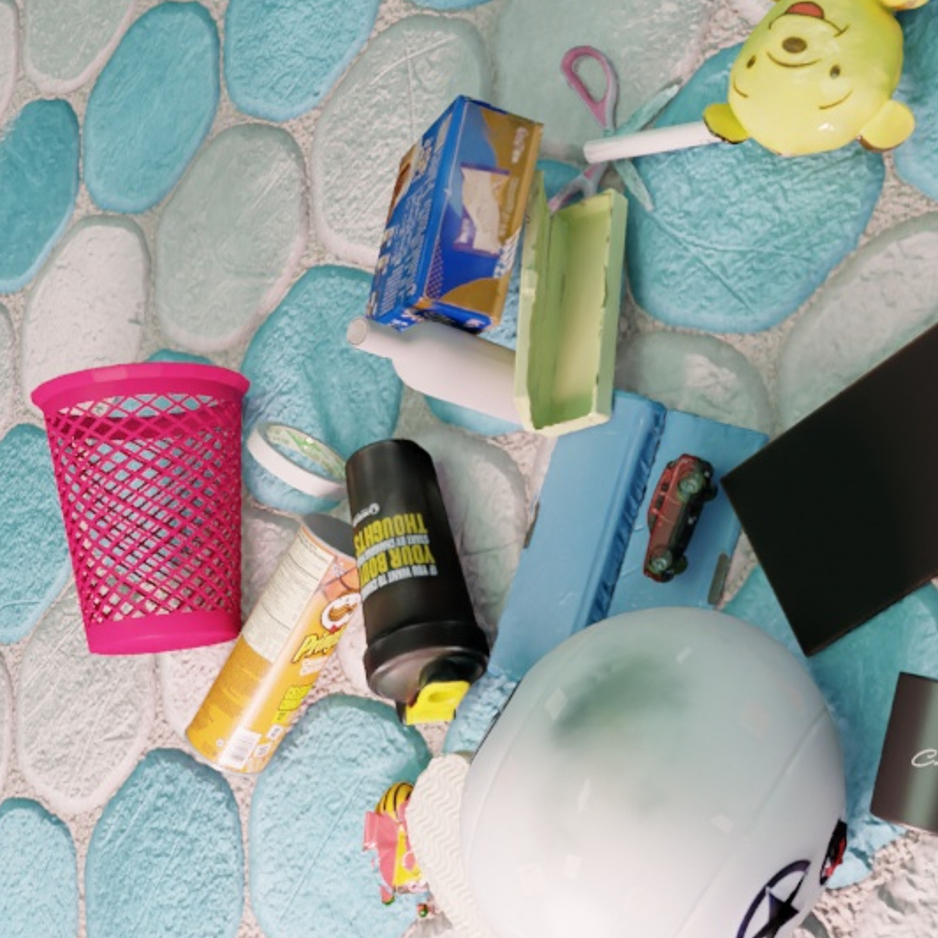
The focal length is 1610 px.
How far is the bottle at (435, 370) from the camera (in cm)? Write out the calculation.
Edge pixels: (347, 331), (514, 385)
Real size ≈ 12.9 cm
Size in pixels = √((514 - 347)² + (385 - 331)²) = 176 px
Depth = focal length × real size / size in pixels = 1610 × 12.9 / 176 = 118.0 cm
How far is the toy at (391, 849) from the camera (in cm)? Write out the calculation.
Edge pixels: (404, 782), (422, 917)
Real size ≈ 10.5 cm
Size in pixels = √((422 - 404)² + (917 - 782)²) = 136 px
Depth = focal length × real size / size in pixels = 1610 × 10.5 / 136 = 124.3 cm
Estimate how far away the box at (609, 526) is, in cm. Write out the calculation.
Edge pixels: (617, 392), (532, 665)
Real size ≈ 20.6 cm
Size in pixels = √((617 - 532)² + (665 - 392)²) = 286 px
Depth = focal length × real size / size in pixels = 1610 × 20.6 / 286 = 116.0 cm
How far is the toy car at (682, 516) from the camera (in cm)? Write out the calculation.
Edge pixels: (698, 457), (650, 578)
Real size ≈ 9.0 cm
Size in pixels = √((698 - 650)² + (578 - 457)²) = 130 px
Depth = focal length × real size / size in pixels = 1610 × 9.0 / 130 = 111.5 cm
